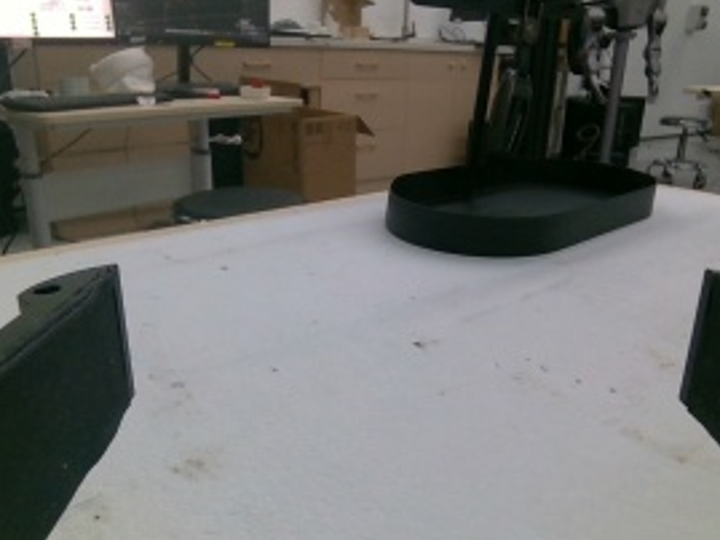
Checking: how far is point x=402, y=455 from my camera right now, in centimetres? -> 21.1
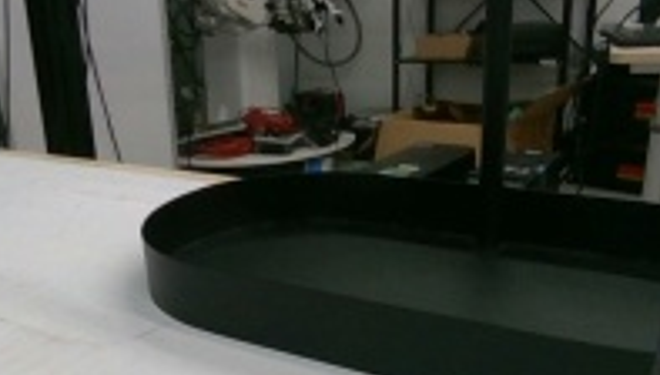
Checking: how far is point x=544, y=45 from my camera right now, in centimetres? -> 313.5
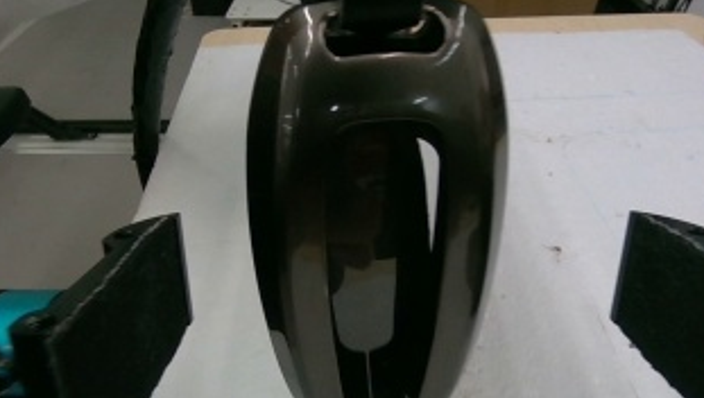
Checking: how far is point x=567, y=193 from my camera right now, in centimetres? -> 33.2
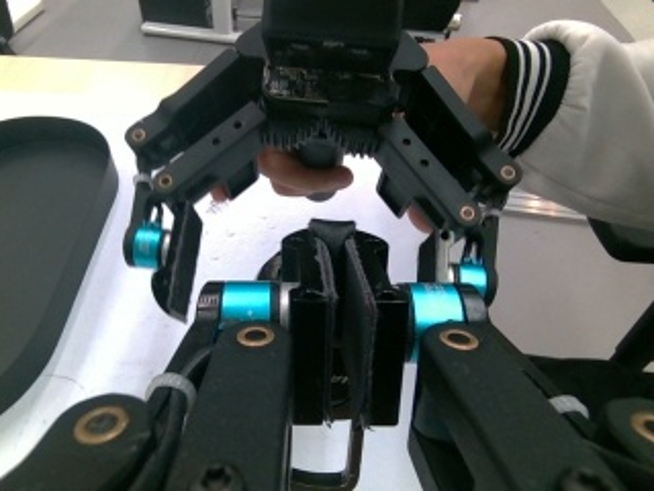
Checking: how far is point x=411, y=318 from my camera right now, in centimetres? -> 8.4
